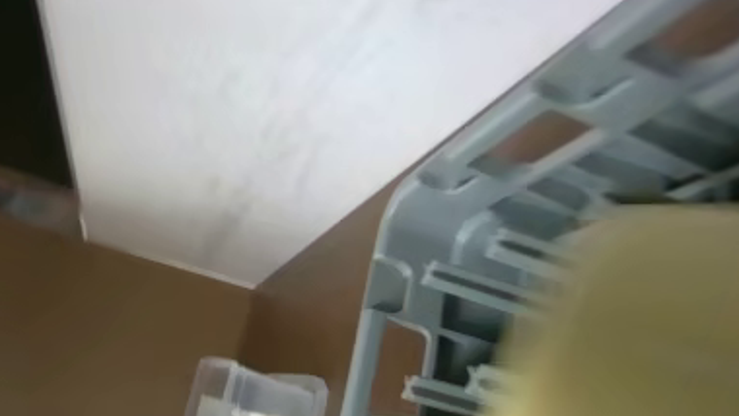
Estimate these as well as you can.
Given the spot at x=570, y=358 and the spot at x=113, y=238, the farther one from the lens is the spot at x=113, y=238.
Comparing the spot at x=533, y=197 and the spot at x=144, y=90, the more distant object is the spot at x=144, y=90.
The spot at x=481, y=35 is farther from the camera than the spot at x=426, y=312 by 11.9 centimetres.
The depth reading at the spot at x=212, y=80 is 58.1 centimetres.
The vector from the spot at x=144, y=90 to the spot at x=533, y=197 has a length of 44.1 centimetres.
